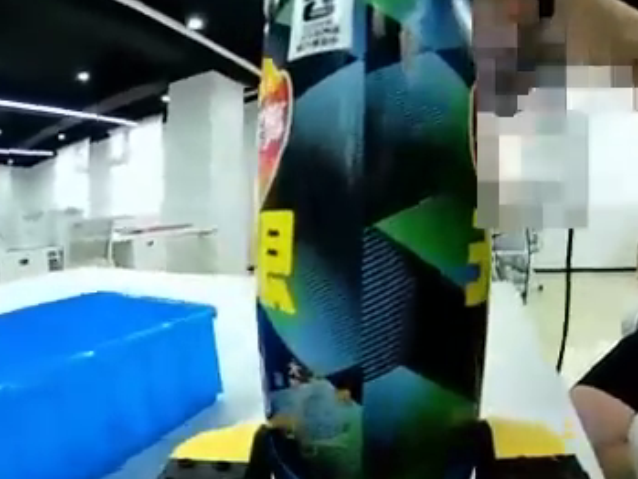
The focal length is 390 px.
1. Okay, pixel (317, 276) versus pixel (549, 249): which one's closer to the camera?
That's pixel (317, 276).
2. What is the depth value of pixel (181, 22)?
3081 mm.
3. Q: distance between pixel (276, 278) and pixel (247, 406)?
I'd say 227 mm.
